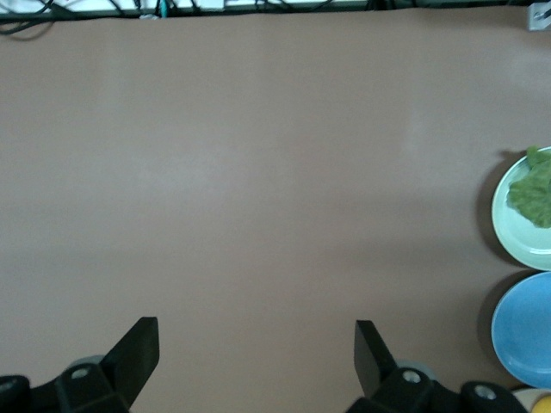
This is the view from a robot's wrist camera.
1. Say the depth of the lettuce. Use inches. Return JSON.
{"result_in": 20.9}
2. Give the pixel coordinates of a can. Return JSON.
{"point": null}
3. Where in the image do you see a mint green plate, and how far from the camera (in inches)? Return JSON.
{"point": [510, 226], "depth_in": 21.3}
